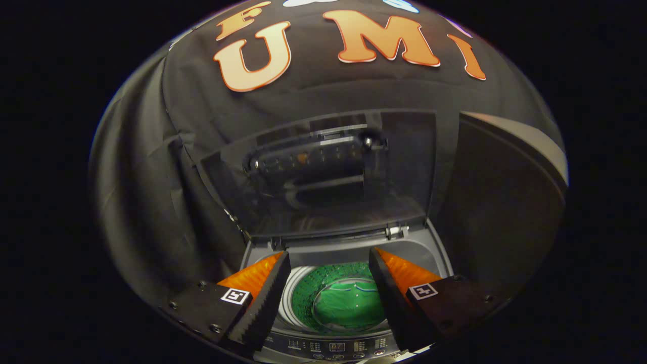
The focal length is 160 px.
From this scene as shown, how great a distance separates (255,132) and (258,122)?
4.7cm

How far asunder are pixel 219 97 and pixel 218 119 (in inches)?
4.17

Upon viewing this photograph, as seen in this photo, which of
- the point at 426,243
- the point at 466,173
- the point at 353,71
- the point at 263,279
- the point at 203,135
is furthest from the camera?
the point at 203,135

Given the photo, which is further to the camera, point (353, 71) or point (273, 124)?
point (273, 124)

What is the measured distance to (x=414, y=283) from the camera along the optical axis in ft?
0.24

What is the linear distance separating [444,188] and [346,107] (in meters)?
0.59

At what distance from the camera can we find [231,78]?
37.5cm

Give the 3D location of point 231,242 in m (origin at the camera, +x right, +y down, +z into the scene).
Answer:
(-0.510, 0.353, 0.691)

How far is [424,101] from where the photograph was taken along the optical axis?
1.358 feet

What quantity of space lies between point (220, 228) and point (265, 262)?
0.72 metres

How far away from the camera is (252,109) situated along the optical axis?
46.9 centimetres

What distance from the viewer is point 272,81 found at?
0.40 metres

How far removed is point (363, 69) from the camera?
371 mm

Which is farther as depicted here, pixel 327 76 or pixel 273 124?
pixel 273 124

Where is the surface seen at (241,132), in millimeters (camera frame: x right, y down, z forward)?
(-330, -225, 526)

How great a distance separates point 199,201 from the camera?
534 mm

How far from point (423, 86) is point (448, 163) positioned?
374 millimetres

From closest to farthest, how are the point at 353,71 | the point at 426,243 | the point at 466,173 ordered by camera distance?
the point at 466,173, the point at 426,243, the point at 353,71

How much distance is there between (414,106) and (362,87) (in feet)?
0.64

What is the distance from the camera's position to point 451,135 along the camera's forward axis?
47.0cm

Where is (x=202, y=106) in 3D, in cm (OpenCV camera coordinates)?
(-50.8, -36.0, 42.7)

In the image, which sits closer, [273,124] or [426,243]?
[426,243]

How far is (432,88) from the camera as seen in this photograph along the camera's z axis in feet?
1.22
